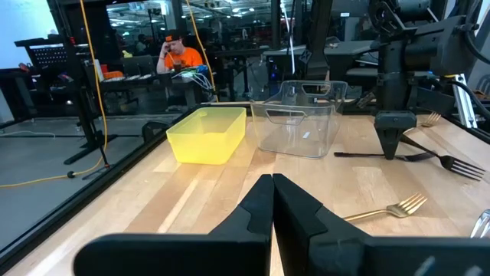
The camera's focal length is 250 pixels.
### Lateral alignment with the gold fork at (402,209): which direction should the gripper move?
right

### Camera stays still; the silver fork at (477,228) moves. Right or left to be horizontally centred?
left

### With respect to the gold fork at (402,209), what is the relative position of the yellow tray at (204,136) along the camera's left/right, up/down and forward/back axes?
left by 289 millimeters, up by 100 millimeters and forward by 135 millimeters

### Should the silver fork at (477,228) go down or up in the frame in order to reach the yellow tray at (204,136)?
up

